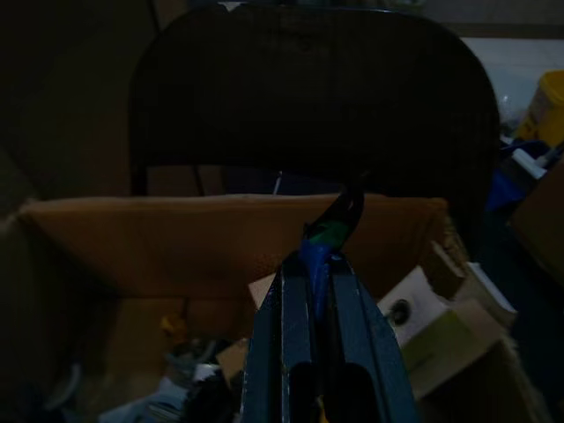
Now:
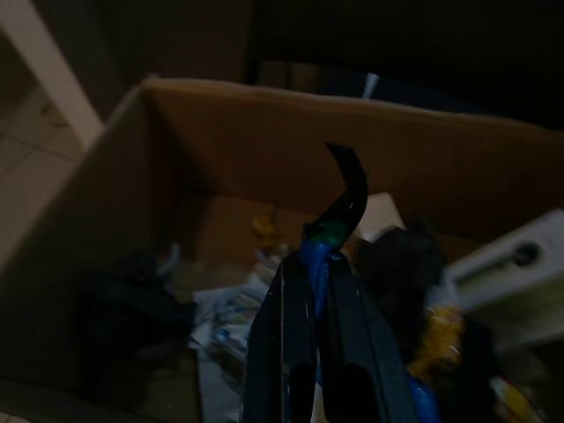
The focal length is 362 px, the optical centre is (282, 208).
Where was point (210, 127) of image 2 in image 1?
[98, 239]
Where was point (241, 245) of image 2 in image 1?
[151, 348]
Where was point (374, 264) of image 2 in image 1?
hidden
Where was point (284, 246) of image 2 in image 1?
[196, 341]
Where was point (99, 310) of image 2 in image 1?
out of view
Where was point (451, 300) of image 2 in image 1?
hidden
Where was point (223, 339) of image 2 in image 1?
out of view
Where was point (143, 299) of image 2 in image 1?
out of view
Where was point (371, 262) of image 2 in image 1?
hidden
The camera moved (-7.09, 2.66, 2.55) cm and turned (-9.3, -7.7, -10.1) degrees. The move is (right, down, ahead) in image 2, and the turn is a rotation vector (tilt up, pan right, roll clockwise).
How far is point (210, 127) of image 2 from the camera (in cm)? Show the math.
Same point in image 1: (98, 239)
Lens distortion: small
Without the rotation = (98, 239) rotated by (9.3, 7.7, 10.1) degrees = (157, 153)
Shift in x = 157 - 210 = -53 px
Pixels from centre = 157 - 282 = -125 px
Depth = (focal length * move right - pixels from centre * move ahead) / shift = (362 * (-7.09) - (-125) * 2.55) / (-53) = (-2566.58 - (-318.75)) / (-53) = -2247.83 / (-53) = 42.4 cm
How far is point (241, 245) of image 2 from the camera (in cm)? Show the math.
Same point in image 1: (151, 348)
Lens distortion: small
Without the rotation = (151, 348) rotated by (9.3, 7.7, 10.1) degrees = (192, 261)
Shift in x = 192 - 241 = -49 px
Pixels from centre = 192 - 282 = -90 px
Depth = (focal length * move right - pixels from centre * move ahead) / shift = (362 * (-7.09) - (-90) * 2.55) / (-49) = (-2566.58 - (-229.5)) / (-49) = -2337.08 / (-49) = 47.7 cm
